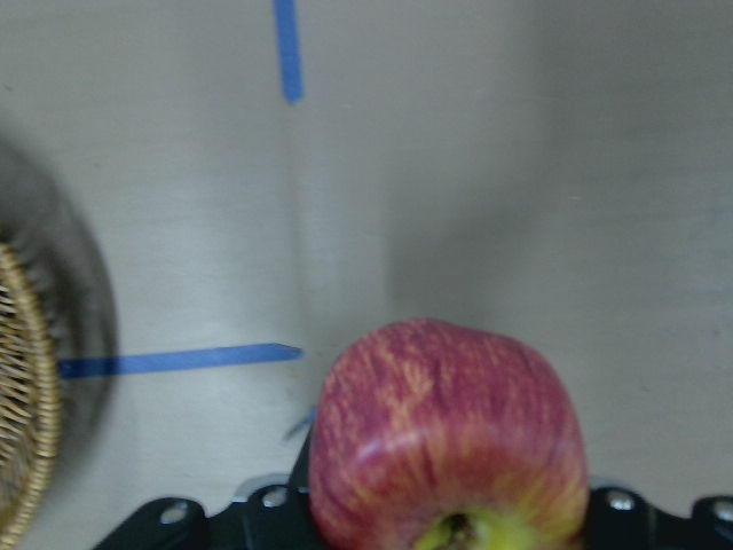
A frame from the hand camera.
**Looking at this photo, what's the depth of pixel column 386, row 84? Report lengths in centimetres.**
Somewhere near 24.7 cm.

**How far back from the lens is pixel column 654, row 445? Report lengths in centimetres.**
It's about 27.8 cm away.

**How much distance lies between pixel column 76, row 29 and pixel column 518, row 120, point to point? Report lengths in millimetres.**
Just about 210 mm.

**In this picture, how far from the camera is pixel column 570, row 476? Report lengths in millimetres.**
Pixel column 570, row 476 sits about 109 mm away.

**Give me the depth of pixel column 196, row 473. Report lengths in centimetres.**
I'd estimate 28.8 cm.

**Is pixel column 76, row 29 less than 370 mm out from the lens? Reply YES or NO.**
YES

